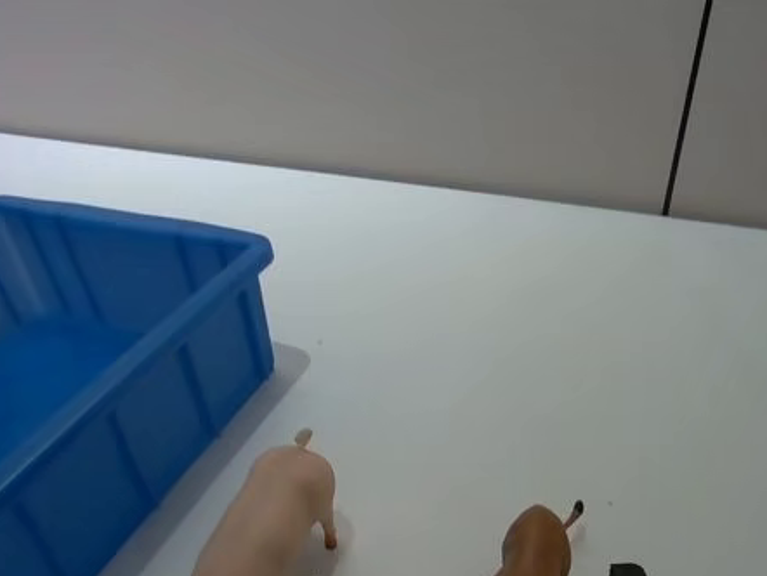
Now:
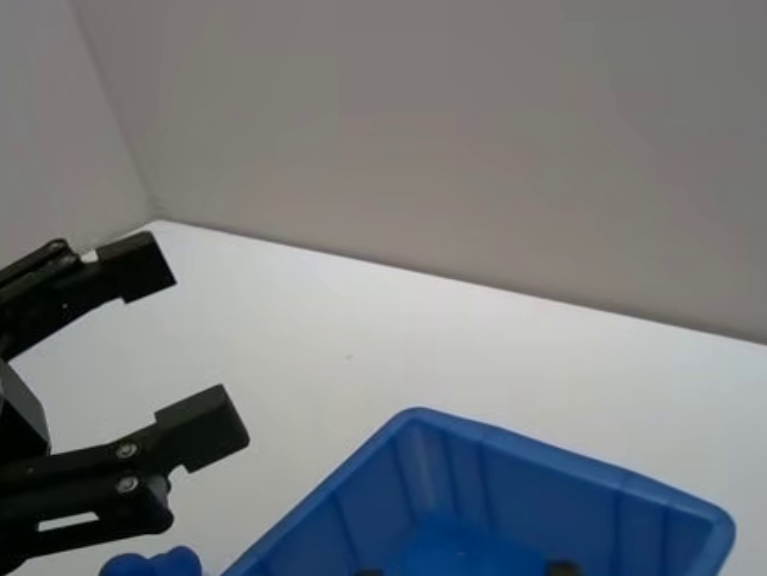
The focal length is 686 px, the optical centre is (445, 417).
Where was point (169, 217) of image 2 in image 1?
out of view
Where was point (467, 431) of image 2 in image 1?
[47, 212]
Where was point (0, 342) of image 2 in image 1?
out of view
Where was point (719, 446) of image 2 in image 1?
[324, 246]
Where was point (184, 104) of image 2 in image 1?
out of view
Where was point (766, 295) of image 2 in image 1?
[370, 128]
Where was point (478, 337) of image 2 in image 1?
[117, 189]
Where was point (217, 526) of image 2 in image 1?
out of view
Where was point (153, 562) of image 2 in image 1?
out of view
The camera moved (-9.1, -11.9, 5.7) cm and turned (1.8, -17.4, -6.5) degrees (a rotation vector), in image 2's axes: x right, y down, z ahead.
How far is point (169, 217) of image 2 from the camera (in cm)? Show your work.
Same point in image 1: out of view, so can't triangulate
Depth by eye ≈ 83.7 cm
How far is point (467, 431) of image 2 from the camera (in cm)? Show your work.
Same point in image 1: (47, 212)
Lens distortion: small
Corrected for the turn = (47, 212) rotated by (-1.8, 17.4, 6.5) degrees = (312, 229)
Shift in y = 229 − 431 = -202 px
Pixels from centre = 229 − 417 = -188 px
Depth = (focal length × move down − pixels from centre × move ahead) / shift = (686 × (-11.9) − (-188) × 5.7) / (-202) = (-8163.4 − (-1071.6)) / (-202) = -7091.8 / (-202) = 35.1 cm
